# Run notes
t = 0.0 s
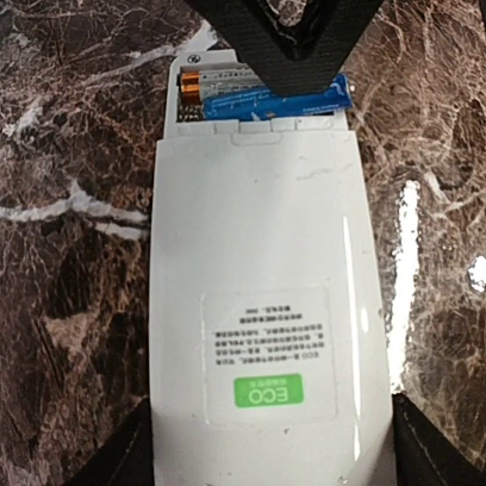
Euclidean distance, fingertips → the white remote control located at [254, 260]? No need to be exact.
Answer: The straight-line distance between the gripper tips and the white remote control located at [254, 260] is 4 centimetres.
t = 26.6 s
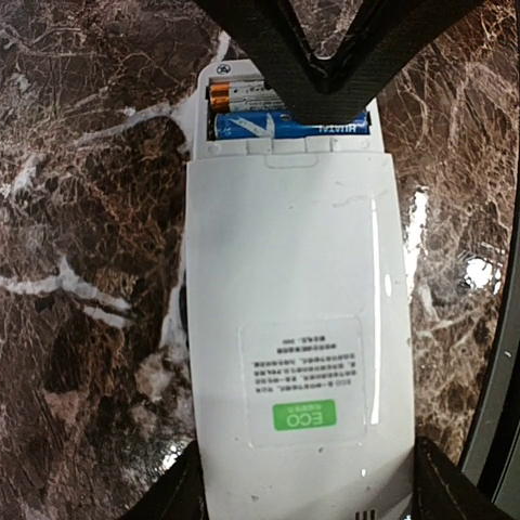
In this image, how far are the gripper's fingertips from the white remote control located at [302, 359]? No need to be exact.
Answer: The white remote control located at [302, 359] lies roughly 3 centimetres from the fingertips.
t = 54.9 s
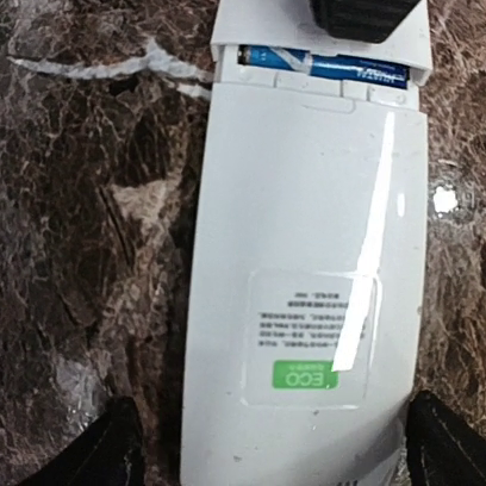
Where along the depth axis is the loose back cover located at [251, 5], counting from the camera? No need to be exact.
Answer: The loose back cover located at [251, 5] sits 10 centimetres from the camera.
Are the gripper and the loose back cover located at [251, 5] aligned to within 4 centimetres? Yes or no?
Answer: No.
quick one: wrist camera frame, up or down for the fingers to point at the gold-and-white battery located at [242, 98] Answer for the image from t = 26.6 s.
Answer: To be aimed dead at the gold-and-white battery located at [242, 98], I should move in my camera view up.
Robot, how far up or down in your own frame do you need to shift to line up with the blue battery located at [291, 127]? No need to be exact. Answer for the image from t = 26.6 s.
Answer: In the gripper's own frame, the blue battery located at [291, 127]'s up/down displacement from the approach line is 8 centimetres up.
